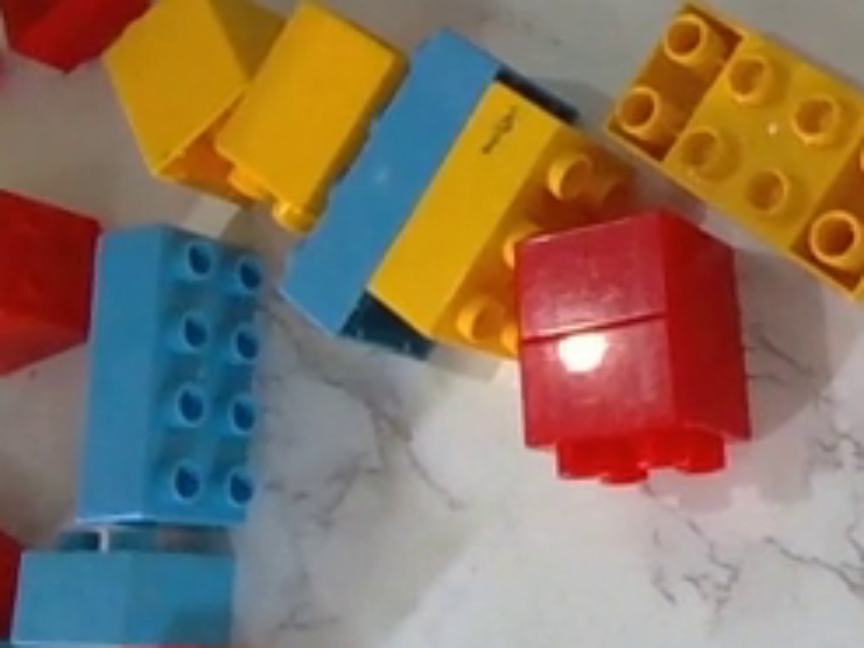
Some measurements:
- Give the true size of the blue brick at [173, 295] along its longest axis. Tell me briefly.
- Estimated 2.4 in.
- Before I do anything, I need to know how wide the blue brick at [173, 295] is. Tell me briefly.
- I'd put it at 1.4 in.
- width of the red two-stud lego at [631, 338]? Tell me briefly.
- Roughly 1.6 in.
- How far is the red two-stud lego at [631, 338] to the yellow brick at [292, 138]? Tell me briefly.
- 3.7 in
- Compute the depth of the blue brick at [173, 295] in camera coordinates. Tell me briefly.
- Close to 11.8 in.
